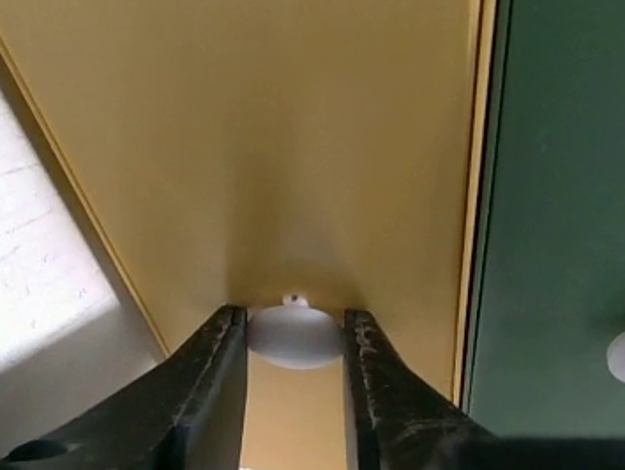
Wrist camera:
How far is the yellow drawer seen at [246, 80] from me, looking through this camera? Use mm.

102 millimetres.

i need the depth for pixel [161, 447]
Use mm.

75 millimetres.

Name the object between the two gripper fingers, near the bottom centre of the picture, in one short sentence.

It is a rounded knob.

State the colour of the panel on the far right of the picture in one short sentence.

The panel is dark green.

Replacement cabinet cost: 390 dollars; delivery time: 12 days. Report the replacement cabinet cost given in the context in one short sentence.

The replacement cabinet costs 390 dollars.

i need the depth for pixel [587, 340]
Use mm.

141 millimetres.

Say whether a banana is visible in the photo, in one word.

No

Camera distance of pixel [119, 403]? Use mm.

91 millimetres.

